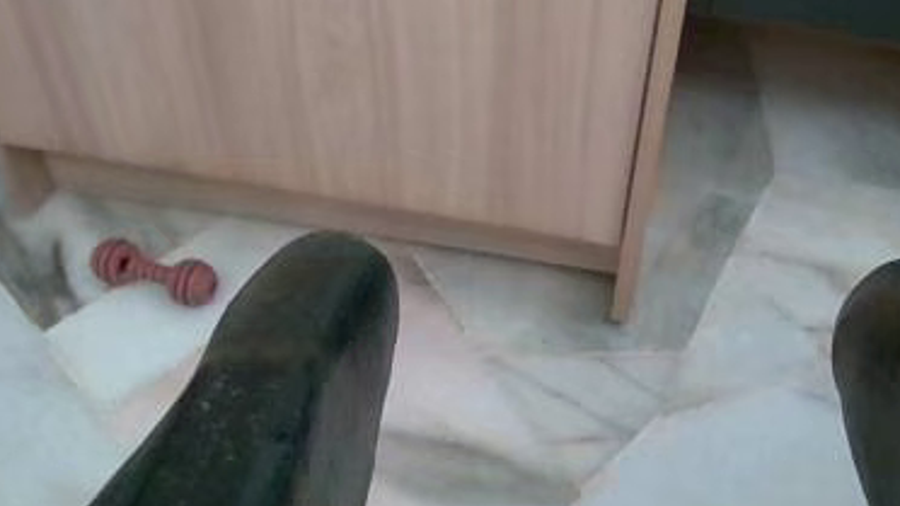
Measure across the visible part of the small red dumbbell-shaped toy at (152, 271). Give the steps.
Actual span ≈ 11.1 cm
Edges: (92, 255), (216, 288)
Apparent span = √((216 - 92)² + (288 - 255)²) = 128 px
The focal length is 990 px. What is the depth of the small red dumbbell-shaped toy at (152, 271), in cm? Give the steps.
Depth = focal length · actual span / apparent span = 990 · 11.1 / 128 = 85.9 cm
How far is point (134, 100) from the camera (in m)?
0.776
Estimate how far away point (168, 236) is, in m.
0.885
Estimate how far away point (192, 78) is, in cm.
75.3
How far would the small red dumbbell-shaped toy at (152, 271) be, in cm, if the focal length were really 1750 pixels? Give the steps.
Depth = focal length · actual span / apparent span = 1750 · 11.1 / 128 = 151.8 cm
